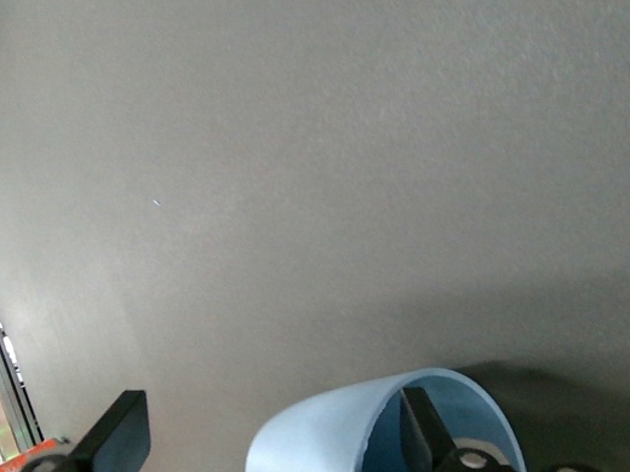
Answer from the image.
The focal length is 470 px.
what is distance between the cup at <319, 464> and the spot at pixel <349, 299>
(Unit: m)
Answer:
0.081
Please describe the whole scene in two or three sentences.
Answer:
A smooth grey surface fills most of the view, with a soft shadow toward the lower right. At the bottom, a hollow, light blue, rounded object is beside the dark fingers of a gripper, one of which reaches into its opening. At the lower left edge there is a bit of orange-red and a narrow strip of brighter background.
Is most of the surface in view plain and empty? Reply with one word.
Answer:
Yes
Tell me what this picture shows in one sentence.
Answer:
A light blue, cup-like object sits at a gripper's dark fingers in front of a plain grey surface.
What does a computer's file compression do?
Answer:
It encodes data more compactly so that a file takes up less storage space.
